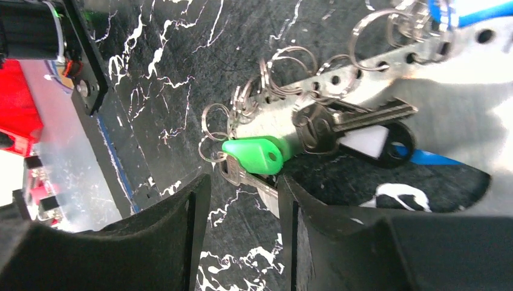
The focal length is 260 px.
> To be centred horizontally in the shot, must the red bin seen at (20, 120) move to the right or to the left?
right
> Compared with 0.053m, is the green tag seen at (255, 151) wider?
no
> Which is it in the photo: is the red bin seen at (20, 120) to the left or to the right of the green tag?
left
